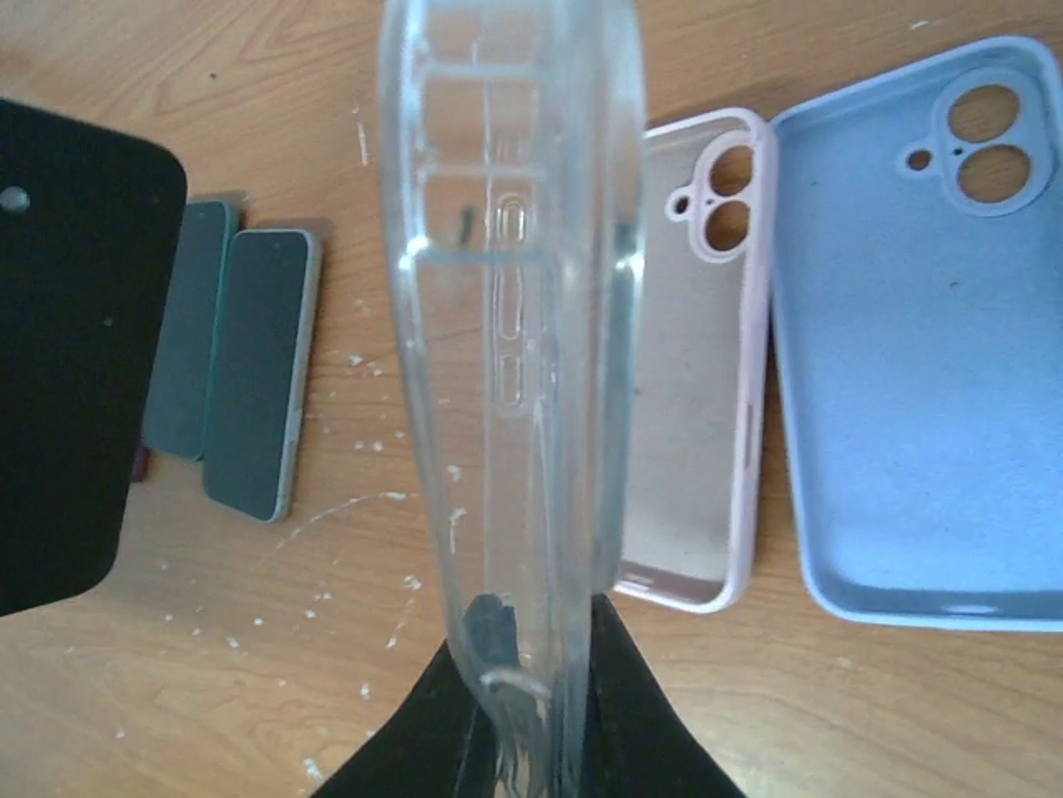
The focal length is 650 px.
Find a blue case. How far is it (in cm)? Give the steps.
Location: (917, 308)
Edge pixels: (918, 64), (918, 624)
Span in the image = 624 − 64 = 560 px
True span ≈ 15.4 cm
Depth = focal length × true span / span in the image = 650 × 15.4 / 560 = 17.9 cm
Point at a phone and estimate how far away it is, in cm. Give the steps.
Location: (268, 300)
Edge pixels: (242, 511), (276, 229)
Span in the image = √((276 − 242)² + (511 − 229)²) = 284 px
True span ≈ 14.5 cm
Depth = focal length × true span / span in the image = 650 × 14.5 / 284 = 33.2 cm
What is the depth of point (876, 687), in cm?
18.2
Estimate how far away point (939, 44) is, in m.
0.185
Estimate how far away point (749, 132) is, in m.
0.199
